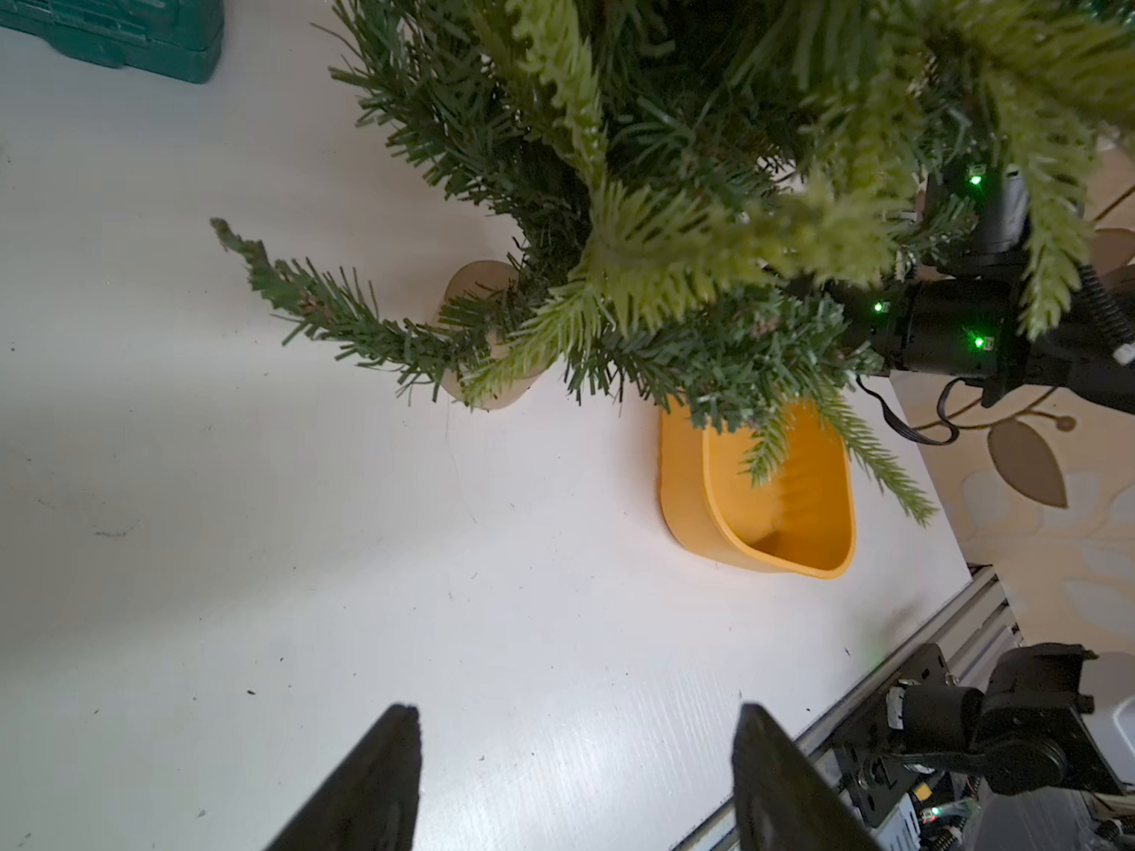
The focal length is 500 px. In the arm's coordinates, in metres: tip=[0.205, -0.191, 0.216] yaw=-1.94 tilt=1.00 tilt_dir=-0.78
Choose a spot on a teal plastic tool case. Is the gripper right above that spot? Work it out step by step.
Teal plastic tool case: at (159, 35)
Where the gripper would land: (367, 700)
Offset right in the image: about -0.162 m
Offset up in the image: about 0.301 m
Image right, in the arm's axes = (cos(yaw), sin(yaw)) = (cos(-1.94), sin(-1.94)) = (-0.361, -0.933)
Image up, in the arm's axes = (-sin(yaw), cos(yaw)) = (0.933, -0.361)
Move = offset right * image right + offset up * image up = -0.162 * (-0.361, -0.933) + 0.301 * (0.933, -0.361) = (0.339, 0.042) m
Goal = tip + move = (0.205, -0.191) + (0.339, 0.042) = (0.544, -0.149) m
Distance to move = sqrt(0.339^2 + 0.042^2) = 0.342 m
Lined up (within 0.02 m)? 0.342 >= 0.02, so no
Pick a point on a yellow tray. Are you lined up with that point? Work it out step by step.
Yellow tray: at (782, 527)
Where the gripper would land: (367, 700)
Offset right in the image: about 0.325 m
Offset up in the image: about 0.126 m
Image right, in the arm's axes = (cos(yaw), sin(yaw)) = (cos(-1.94), sin(-1.94)) = (-0.361, -0.933)
Image up, in the arm's axes = (-sin(yaw), cos(yaw)) = (0.933, -0.361)
Move = offset right * image right + offset up * image up = 0.325 * (-0.361, -0.933) + 0.126 * (0.933, -0.361) = (0.000, -0.349) m
Goal = tip + move = (0.205, -0.191) + (0.000, -0.349) = (0.205, -0.540) m
Distance to move = sqrt(0.000^2 + (-0.349)^2) = 0.349 m
Lined up (within 0.02 m)? 0.349 >= 0.02, so no
